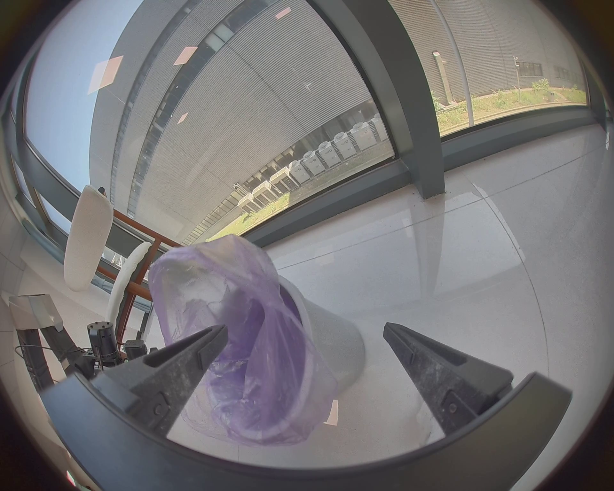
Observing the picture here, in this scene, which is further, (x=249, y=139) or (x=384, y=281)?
(x=249, y=139)

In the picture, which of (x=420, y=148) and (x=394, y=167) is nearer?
(x=420, y=148)

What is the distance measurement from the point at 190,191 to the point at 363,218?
2.304 feet

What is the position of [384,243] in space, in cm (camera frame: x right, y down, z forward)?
(20.1, -0.8, 39.7)

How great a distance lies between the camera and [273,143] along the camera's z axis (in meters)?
0.45

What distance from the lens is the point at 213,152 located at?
475mm

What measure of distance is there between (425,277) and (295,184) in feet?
1.61

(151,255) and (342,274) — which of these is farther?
(151,255)

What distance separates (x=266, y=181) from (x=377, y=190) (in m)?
0.38

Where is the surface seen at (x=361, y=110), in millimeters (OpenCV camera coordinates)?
(150, -364, 353)

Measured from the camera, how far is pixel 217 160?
501 mm

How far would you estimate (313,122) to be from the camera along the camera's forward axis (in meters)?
0.40

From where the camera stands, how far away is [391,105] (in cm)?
25.1

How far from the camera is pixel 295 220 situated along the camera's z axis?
23.18 inches

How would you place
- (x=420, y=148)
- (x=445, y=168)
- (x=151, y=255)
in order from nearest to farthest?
(x=420, y=148)
(x=445, y=168)
(x=151, y=255)

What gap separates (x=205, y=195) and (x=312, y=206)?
0.46 m

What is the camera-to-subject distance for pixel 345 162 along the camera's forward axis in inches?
19.15

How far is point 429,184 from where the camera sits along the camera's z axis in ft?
1.09

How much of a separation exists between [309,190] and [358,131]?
263mm

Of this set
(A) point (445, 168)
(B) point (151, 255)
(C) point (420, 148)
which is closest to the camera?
(C) point (420, 148)

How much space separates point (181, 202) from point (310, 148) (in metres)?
0.64

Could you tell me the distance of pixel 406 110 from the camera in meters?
0.21

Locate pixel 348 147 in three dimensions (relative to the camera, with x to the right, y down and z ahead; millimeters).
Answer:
(131, -298, 446)
